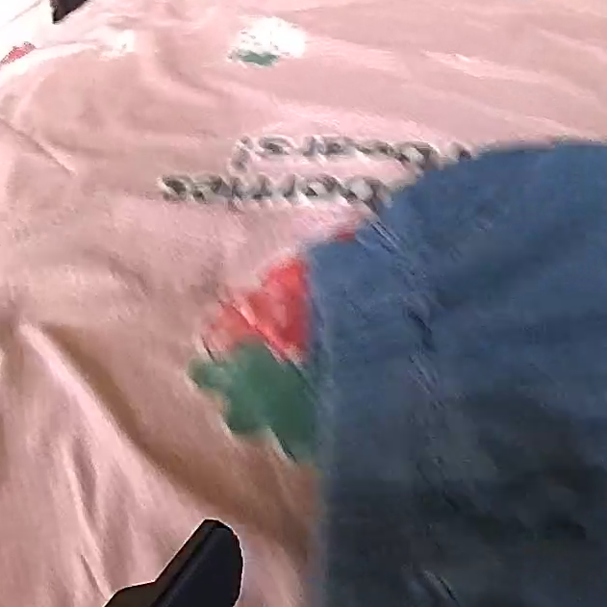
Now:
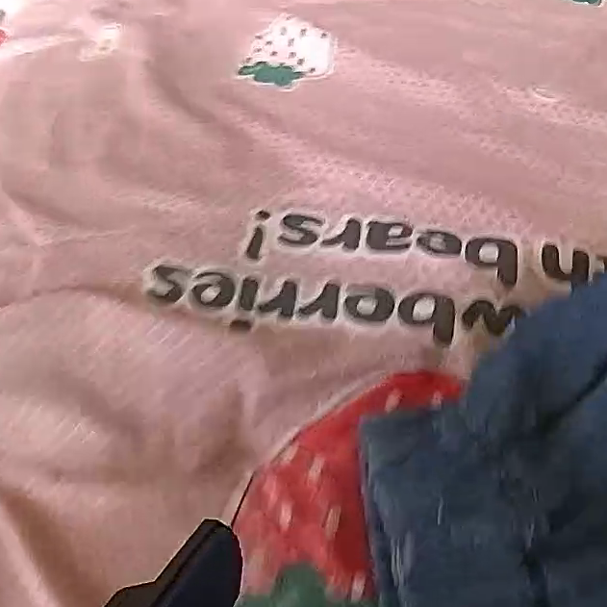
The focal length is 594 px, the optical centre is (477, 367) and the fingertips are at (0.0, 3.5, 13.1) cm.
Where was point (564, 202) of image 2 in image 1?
[476, 122]
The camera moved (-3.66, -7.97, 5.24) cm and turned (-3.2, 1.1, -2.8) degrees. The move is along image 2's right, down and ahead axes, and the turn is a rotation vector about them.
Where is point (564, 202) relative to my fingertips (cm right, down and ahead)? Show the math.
Same point in image 1: (476, 122)
Lens distortion: too large to triangulate
Estimated depth: about 24.5 cm
Right of the camera: about 3.7 cm
Down from the camera: about -7.1 cm
From the fingertips = (right, down, depth) - fingertips = (3.7, -7.1, 24.5) - (0.0, 3.5, 13.1) = (3.7, -10.6, 11.4) cm
Between the fingers? no
